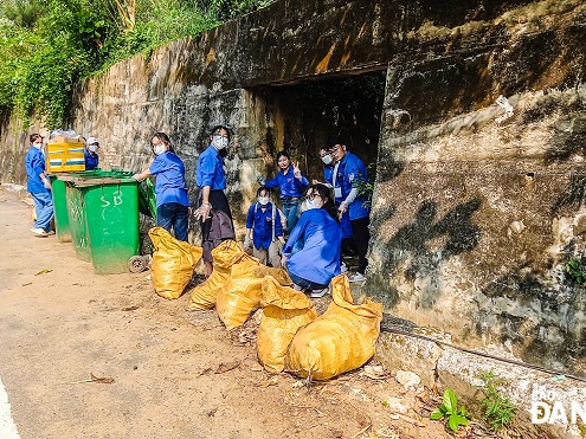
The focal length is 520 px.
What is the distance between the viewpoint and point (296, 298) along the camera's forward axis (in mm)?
3823

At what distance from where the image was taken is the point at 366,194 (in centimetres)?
557

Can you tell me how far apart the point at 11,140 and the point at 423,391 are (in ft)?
65.8

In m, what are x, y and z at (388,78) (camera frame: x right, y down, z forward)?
(0.77, -1.14, 4.25)

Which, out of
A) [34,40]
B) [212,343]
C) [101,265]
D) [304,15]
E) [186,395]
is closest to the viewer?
[186,395]

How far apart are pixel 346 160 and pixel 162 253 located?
85.6 inches

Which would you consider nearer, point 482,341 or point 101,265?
point 482,341

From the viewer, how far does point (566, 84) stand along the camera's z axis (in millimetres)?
3207

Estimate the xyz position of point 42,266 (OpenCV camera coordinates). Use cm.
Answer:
(-331, 62, 684)

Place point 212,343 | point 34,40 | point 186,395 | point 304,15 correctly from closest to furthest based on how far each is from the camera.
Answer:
point 186,395 < point 212,343 < point 304,15 < point 34,40

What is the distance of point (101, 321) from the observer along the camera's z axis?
4.83 m

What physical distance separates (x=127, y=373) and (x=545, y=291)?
113 inches

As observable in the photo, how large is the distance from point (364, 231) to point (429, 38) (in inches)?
92.5

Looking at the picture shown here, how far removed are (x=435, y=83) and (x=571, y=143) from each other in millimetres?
1089

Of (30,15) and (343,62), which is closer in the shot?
(343,62)

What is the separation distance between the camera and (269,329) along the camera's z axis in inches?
149

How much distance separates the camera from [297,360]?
3405 mm

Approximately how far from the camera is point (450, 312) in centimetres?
368

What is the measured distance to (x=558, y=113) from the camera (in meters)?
3.24

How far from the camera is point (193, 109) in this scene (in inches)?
282

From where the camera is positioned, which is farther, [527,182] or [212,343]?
[212,343]

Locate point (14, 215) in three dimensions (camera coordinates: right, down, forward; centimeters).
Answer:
(-611, -8, 1139)

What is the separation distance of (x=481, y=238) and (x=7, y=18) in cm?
3066
